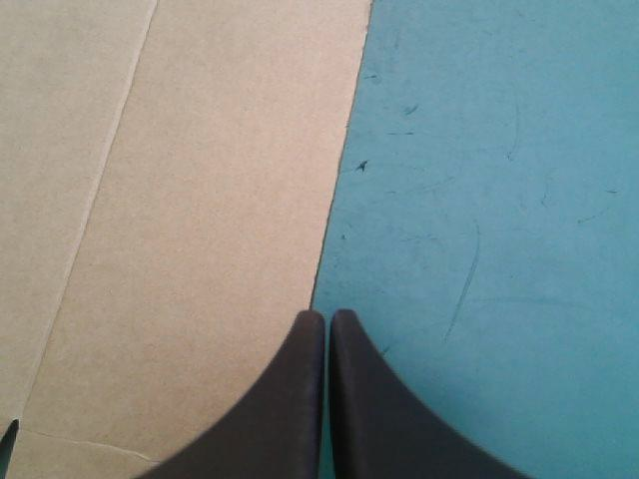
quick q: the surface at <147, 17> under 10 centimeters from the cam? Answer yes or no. No.
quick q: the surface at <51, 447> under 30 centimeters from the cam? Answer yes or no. Yes.
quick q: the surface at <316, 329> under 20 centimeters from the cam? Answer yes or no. Yes.
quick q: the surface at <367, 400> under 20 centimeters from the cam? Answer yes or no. Yes.
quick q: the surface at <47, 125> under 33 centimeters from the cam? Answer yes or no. Yes.
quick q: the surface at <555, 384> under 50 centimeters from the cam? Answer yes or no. Yes.
